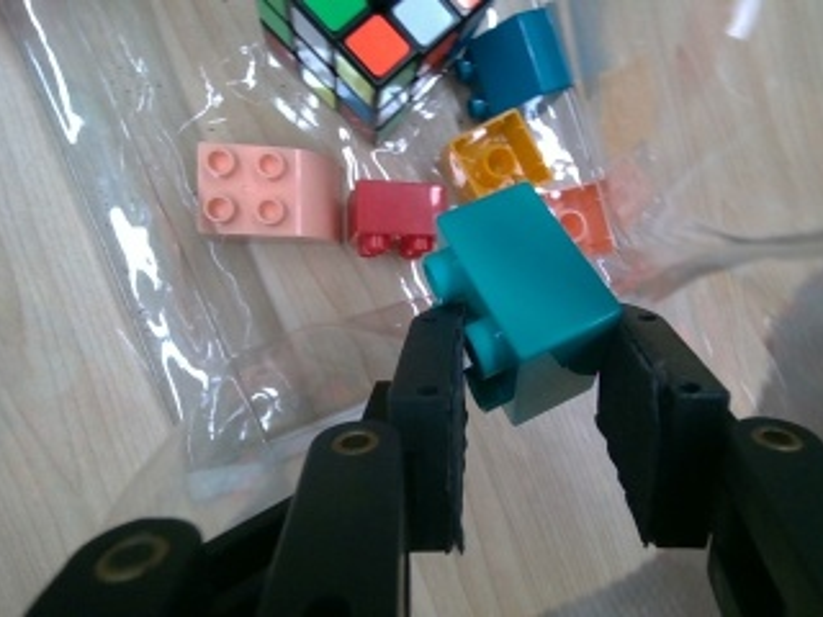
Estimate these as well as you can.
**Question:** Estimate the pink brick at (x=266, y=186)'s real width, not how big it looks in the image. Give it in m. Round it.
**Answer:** Approx. 0.03 metres.

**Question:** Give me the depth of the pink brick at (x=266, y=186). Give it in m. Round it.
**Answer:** Approx. 0.20 metres.

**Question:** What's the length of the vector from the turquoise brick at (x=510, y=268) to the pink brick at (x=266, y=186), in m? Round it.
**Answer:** Approx. 0.14 metres.

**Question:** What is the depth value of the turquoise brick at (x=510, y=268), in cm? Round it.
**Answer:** Approx. 9 centimetres.

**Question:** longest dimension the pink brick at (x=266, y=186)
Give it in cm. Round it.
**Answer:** Approx. 5 centimetres.

